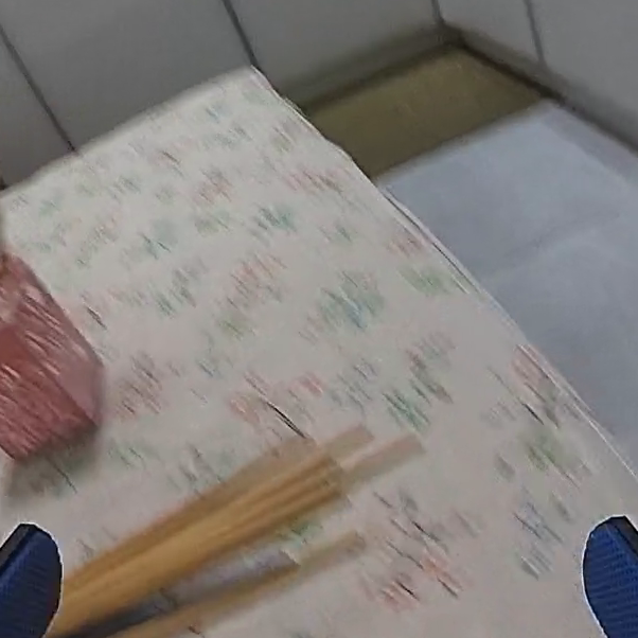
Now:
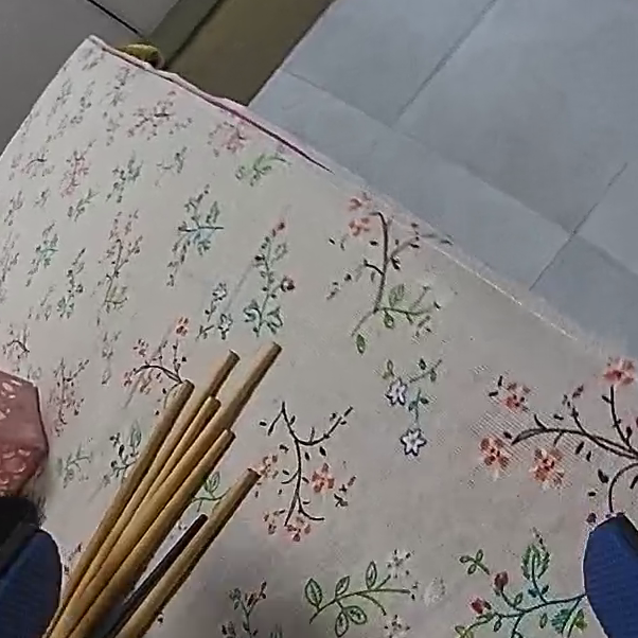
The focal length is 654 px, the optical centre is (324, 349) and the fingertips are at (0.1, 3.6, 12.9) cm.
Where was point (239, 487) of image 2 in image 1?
[338, 544]
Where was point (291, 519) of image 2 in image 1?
[389, 589]
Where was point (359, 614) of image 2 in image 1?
out of view
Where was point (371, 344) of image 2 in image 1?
[515, 474]
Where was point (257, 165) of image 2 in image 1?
[428, 276]
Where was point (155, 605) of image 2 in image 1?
[196, 618]
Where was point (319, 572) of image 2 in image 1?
out of view
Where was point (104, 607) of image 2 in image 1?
[132, 600]
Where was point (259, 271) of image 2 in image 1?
[412, 369]
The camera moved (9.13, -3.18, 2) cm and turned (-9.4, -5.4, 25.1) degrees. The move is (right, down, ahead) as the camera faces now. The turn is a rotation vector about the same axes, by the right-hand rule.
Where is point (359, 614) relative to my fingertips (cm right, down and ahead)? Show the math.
Match in image 1: out of view, so can't triangulate
Depth by eye: about 20.0 cm
Right of the camera: about 1.1 cm
Down from the camera: about 8.6 cm
Offset = (right, down, depth) - fingertips = (1.1, 8.6, 20.0) - (0.1, 3.6, 12.9) = (1.0, 5.0, 7.1) cm
Is that point where the fingertips would close? no
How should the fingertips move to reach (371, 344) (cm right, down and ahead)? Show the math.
Match in image 1: (515, 474)
Lens distortion: small
Without the rotation = (515, 474) rotated by (9.4, 5.4, -25.1) degrees = (594, 263)
Disparity in x = 594 - 371 = 223 px
Pixels from centre = 594 - 324 = 270 px
Depth = (focal length * move right - pixels from centre * move ahead) / disparity = (654 * 9.13 - 270 * 2) / 223 = (5971.02 - 540) / 223 = 5431.02 / 223 = 24.4 cm
Right of the camera = (x - centre x) * depth / focal length = (371 - 324) * 24.4 / 654 = 1.8 cm
Down from the camera = (y - centre y) * depth / focal length = (344 - 349) * 24.4 / 654 = -0.2 cm
Offset = (right, down, depth) - fingertips = (1.8, -0.2, 24.4) - (0.1, 3.6, 12.9) = (1.7, -3.8, 11.5) cm
Is that point where the fingertips would close? no
